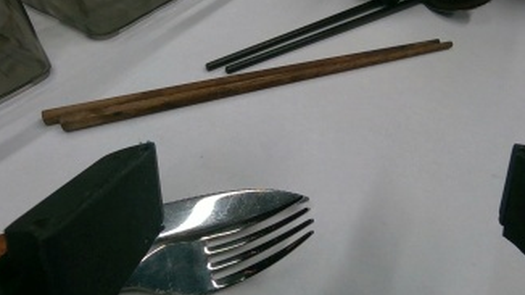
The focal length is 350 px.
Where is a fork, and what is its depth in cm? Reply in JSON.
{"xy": [205, 258], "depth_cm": 13.3}
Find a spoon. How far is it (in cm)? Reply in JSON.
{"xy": [445, 5], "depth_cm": 28.7}
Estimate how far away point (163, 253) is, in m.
0.13
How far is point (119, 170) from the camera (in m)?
0.07
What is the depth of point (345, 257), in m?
0.14
